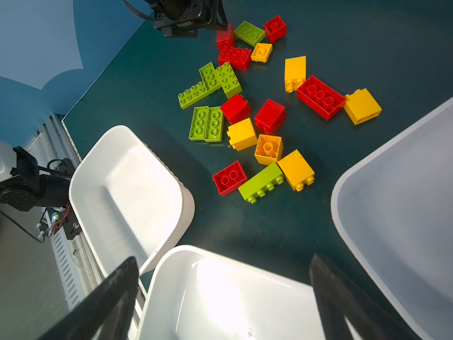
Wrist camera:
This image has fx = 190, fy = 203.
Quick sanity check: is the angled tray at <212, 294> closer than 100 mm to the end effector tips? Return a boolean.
False
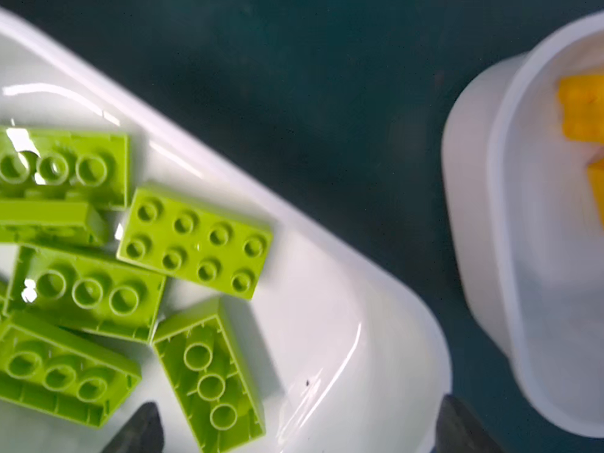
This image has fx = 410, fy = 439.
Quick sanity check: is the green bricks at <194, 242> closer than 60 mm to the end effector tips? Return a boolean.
False
